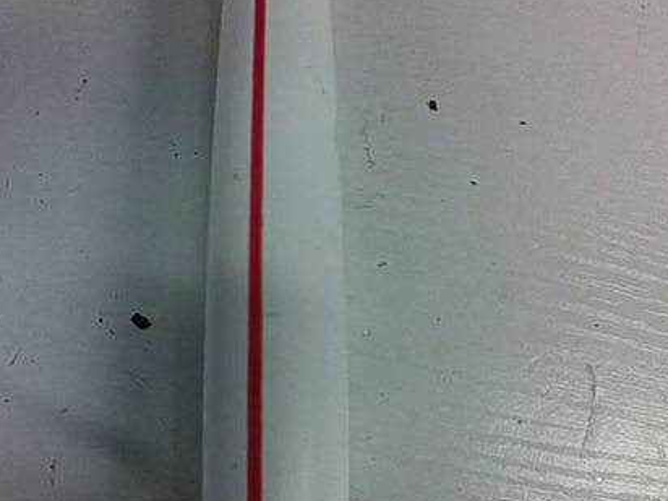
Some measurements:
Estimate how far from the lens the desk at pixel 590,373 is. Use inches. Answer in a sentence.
The desk at pixel 590,373 has a depth from the camera of 3.9 in.
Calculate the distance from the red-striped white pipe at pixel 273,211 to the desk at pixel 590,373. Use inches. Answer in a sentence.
Going straight from the red-striped white pipe at pixel 273,211 to the desk at pixel 590,373 covers 2.7 in.
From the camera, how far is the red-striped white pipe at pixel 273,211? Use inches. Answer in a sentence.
The camera sees the red-striped white pipe at pixel 273,211 at a depth of 4.1 in.
